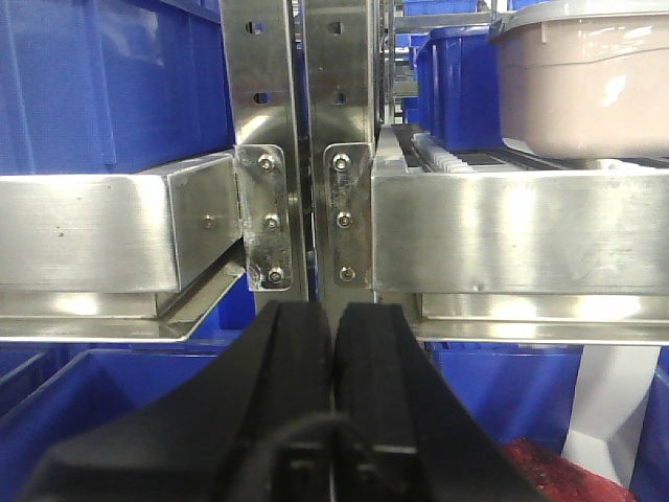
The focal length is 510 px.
Figure out whether pixel (448, 95) or the rail at (523, 231) is nearer the camera. rail at (523, 231)
Estimate the distance from the camera to the white bin at (585, 88). Use millimeters. Number only. 495
Work out how far pixel (614, 254) is from the camera's viewpoint. Use millimeters. Number only. 279
Quick one: depth of pixel (144, 334) (millimeters)? Number only. 310
Please tell me the depth of pixel (217, 247) as seen from the camera. Use millimeters. Number only. 375
What is the distance between the camera and pixel (531, 414) (millimeters)? Number only. 892
